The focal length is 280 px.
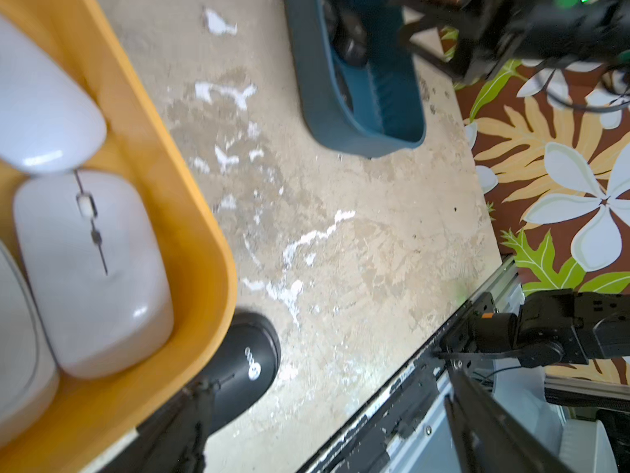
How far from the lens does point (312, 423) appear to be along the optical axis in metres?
0.25

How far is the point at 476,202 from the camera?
567 mm

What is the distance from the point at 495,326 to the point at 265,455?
1.182 ft

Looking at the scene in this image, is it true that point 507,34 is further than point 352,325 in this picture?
No

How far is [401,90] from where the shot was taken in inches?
14.55

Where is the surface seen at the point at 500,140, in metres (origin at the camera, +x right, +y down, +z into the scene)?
(0.439, -0.213, 0.618)

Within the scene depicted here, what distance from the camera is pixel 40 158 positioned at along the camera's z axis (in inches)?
6.40

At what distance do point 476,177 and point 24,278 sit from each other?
0.69 metres

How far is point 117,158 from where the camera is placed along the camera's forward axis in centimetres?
19.3

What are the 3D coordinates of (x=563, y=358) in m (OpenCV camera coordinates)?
(0.319, 0.147, 0.329)

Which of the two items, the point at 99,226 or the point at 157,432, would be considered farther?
the point at 99,226

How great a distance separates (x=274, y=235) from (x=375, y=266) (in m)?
0.14

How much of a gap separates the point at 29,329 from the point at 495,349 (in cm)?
49.1

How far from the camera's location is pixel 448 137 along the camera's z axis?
0.54 metres

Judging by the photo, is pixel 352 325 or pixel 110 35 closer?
pixel 110 35

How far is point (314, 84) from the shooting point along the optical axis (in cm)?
28.0

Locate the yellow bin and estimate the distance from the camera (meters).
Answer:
(197, 231), 0.171 meters

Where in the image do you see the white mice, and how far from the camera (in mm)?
(90, 271), 158 mm

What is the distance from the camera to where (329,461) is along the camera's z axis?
25.5cm
